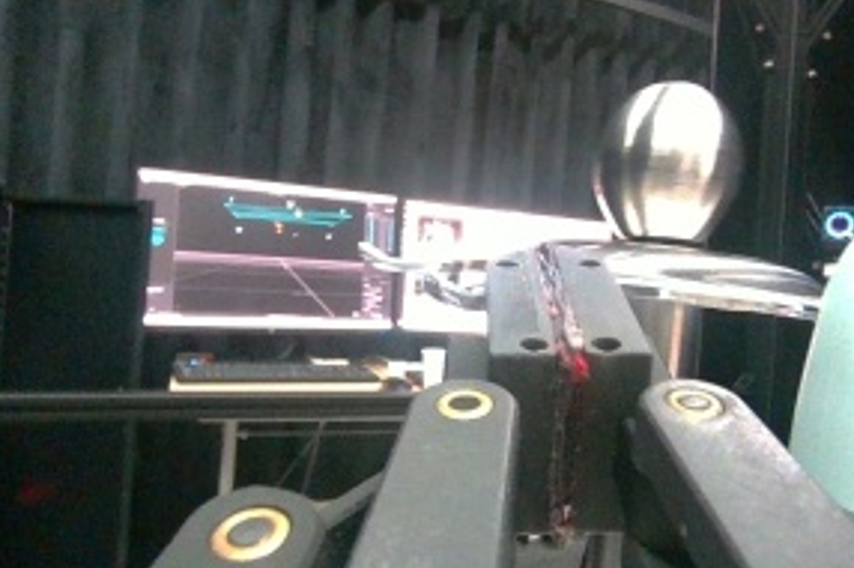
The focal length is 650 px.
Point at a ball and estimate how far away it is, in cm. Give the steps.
Pixel: (667, 159)
Edges: (661, 240), (677, 82)
Size in the image = sqrt((677 - 661)**2 + (240 - 82)**2) = 159 px
True size ~ 3.4 cm
Distance = focal length * true size / size in the image = 650 * 3.4 / 159 = 13.9 cm
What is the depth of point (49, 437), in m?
1.546
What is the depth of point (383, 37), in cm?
200.0
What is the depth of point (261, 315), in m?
1.498
